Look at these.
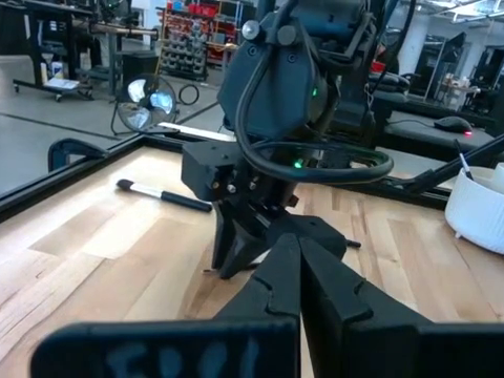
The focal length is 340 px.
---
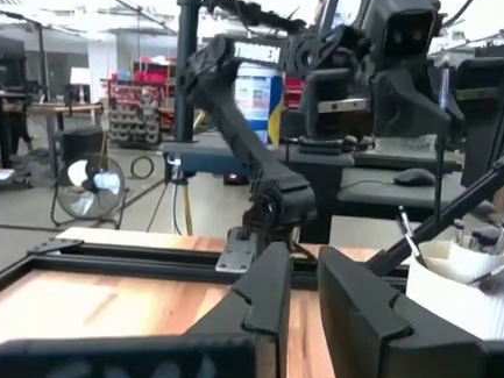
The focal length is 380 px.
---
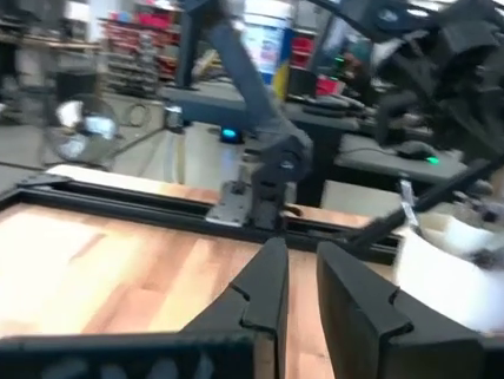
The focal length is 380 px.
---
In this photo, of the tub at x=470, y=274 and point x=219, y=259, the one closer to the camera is the tub at x=470, y=274.
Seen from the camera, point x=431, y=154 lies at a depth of 94.7cm.
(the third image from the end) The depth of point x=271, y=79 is 21.6cm.
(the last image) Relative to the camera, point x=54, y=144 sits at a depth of 301.3cm.
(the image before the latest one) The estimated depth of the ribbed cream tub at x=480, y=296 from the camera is 37.0cm.
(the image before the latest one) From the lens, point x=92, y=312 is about 47.4cm away.
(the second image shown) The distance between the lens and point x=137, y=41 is 471.4cm.
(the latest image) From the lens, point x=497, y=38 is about 37.6cm away.
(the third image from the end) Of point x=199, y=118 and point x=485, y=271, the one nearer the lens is point x=485, y=271.
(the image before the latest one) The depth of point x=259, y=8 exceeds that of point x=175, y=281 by 40.3cm.
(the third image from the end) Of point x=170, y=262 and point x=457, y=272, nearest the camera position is point x=170, y=262.
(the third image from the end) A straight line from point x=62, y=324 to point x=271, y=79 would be 23.8cm long.
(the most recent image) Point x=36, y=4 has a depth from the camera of 372.5cm.
